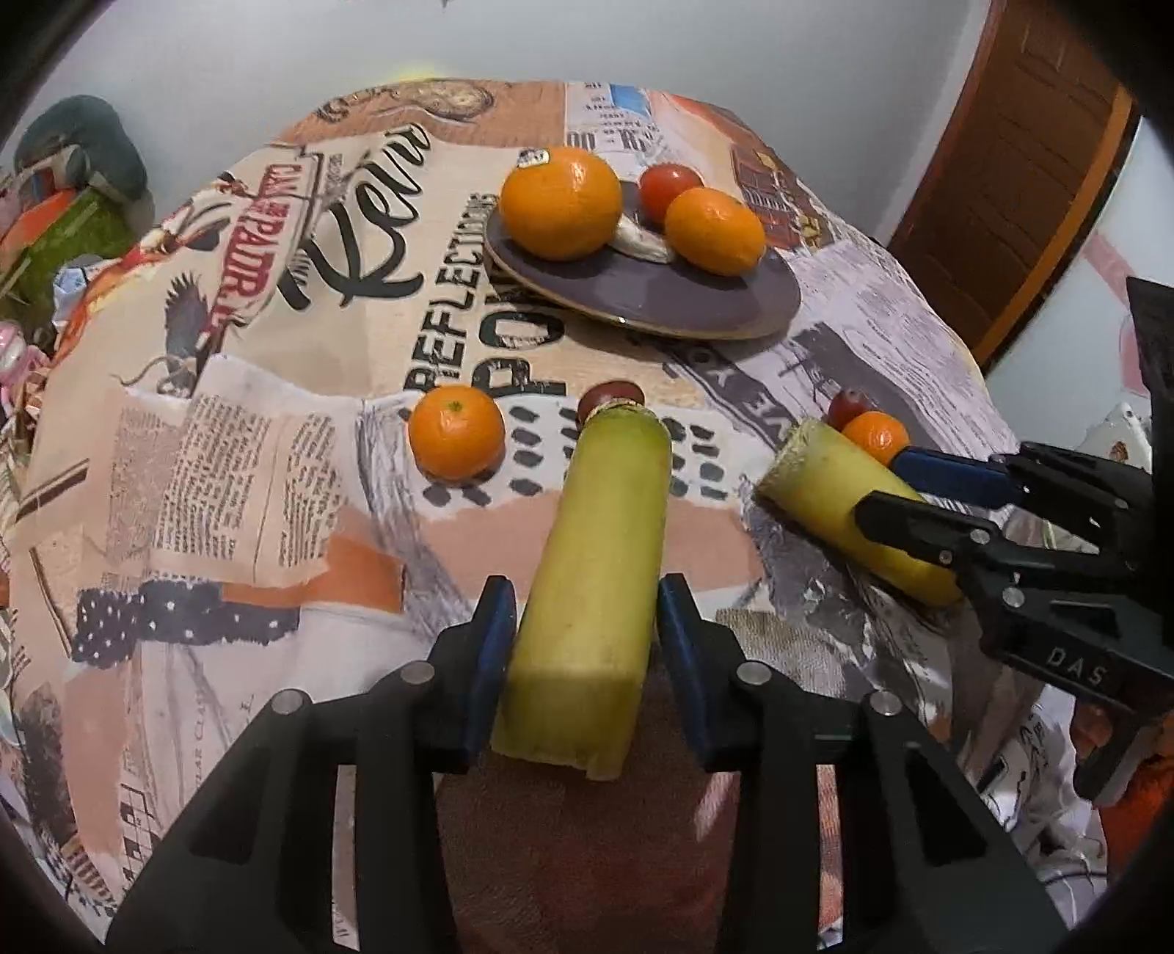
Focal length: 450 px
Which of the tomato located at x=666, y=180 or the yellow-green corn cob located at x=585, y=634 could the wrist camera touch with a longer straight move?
The tomato

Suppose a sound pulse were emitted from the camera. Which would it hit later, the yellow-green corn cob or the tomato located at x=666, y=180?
The tomato

